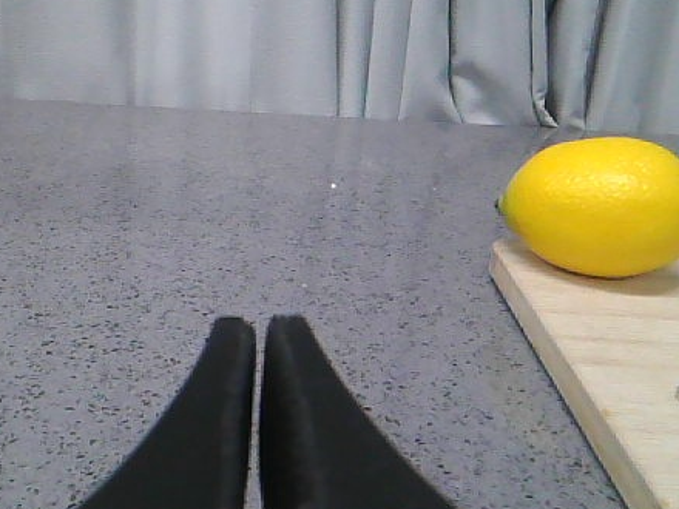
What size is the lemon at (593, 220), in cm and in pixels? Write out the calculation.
True span ≈ 7.3 cm
Edges: (551, 263), (665, 149)
Span in pixels = √((665 − 551)² + (263 − 149)²) = 161 px
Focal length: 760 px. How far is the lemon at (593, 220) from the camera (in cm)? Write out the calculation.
Distance from the camera = focal length × true span / span in pixels = 760 × 7.3 / 161 = 34.5 cm
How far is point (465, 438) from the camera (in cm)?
27.8
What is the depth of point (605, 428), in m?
0.26
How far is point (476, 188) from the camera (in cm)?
54.8
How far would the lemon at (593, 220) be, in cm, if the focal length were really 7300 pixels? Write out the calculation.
Distance from the camera = focal length × true span / span in pixels = 7300 × 7.3 / 161 = 331.0 cm
